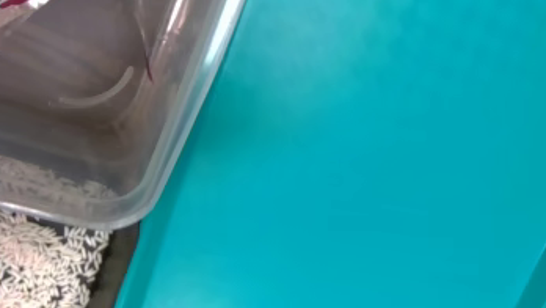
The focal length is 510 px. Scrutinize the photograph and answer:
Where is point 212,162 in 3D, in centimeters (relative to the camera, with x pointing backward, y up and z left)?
(-29.4, -0.5, 3.3)

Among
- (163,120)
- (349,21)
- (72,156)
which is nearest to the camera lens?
(163,120)

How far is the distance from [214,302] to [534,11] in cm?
27.2

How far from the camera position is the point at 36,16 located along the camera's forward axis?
0.256m

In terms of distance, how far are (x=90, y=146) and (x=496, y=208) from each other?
0.867 ft

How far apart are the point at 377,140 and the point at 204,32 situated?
6.44 inches

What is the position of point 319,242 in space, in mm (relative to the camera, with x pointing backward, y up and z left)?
(-322, -57, -30)

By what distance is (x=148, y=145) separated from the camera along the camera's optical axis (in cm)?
19.9

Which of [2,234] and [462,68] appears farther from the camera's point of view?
[462,68]

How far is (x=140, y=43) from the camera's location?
269mm

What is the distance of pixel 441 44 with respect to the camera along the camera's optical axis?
0.304m

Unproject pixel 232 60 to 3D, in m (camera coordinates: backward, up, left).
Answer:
(-0.282, 0.050, 0.021)

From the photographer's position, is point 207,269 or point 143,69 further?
point 207,269

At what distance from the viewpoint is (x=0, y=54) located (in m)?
0.258

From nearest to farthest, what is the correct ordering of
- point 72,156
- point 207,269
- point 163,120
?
point 163,120 → point 72,156 → point 207,269

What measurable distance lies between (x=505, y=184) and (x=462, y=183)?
0.036 m

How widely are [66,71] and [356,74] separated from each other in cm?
15.4

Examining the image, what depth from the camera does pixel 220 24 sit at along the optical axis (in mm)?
177

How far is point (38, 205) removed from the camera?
0.581 feet

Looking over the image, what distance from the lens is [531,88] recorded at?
326mm

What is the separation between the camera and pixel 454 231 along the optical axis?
1.124ft

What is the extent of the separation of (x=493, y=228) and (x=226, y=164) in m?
0.198

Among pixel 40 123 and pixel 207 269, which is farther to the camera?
pixel 207 269
